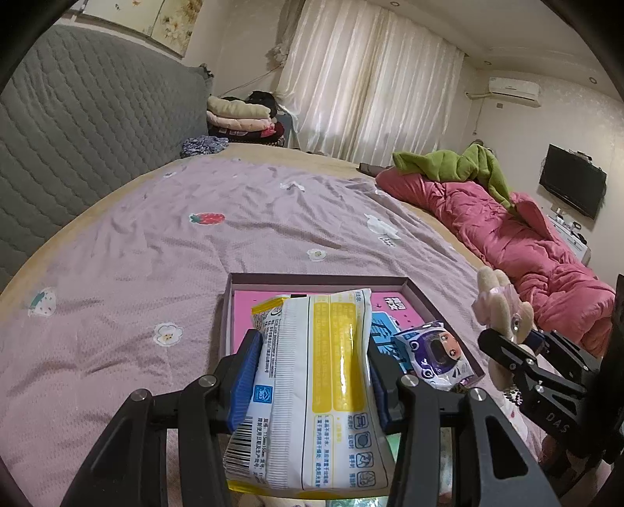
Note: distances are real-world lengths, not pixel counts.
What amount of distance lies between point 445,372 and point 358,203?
603mm

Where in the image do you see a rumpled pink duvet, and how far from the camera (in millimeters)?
(507, 242), 651 millimeters

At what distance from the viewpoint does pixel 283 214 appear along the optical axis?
1.782ft

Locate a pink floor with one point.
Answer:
(244, 314)

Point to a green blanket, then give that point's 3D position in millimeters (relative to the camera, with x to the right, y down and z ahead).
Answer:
(460, 163), at (715, -517, 883)

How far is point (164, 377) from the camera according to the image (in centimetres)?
19.6

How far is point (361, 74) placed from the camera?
1.97 meters

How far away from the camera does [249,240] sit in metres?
0.43

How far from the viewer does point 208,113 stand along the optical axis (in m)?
1.33

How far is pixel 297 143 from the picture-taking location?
2449 millimetres

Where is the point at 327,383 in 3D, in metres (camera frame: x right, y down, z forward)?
(0.007, 0.045, 0.090)

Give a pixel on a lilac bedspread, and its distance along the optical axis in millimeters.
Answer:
(163, 242), 362 millimeters

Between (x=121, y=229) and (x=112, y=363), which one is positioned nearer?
(x=112, y=363)

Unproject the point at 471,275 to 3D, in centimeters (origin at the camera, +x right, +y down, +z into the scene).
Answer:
(42.1, 0.8, 52.3)

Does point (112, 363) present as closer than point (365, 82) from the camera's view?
Yes

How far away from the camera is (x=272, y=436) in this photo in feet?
0.24

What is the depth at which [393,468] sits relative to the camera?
60 millimetres

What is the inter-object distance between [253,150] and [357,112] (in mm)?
1703

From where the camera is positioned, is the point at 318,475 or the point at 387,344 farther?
the point at 387,344

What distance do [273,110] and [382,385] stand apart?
2.61m

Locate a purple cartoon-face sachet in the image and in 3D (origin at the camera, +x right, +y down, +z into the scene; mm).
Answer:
(436, 356), at (154, 102, 250)

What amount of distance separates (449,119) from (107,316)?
12.103 feet
